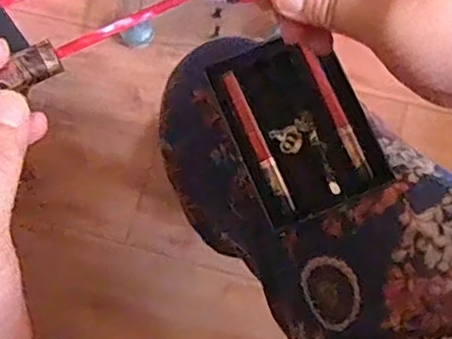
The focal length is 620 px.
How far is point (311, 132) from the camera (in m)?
0.402
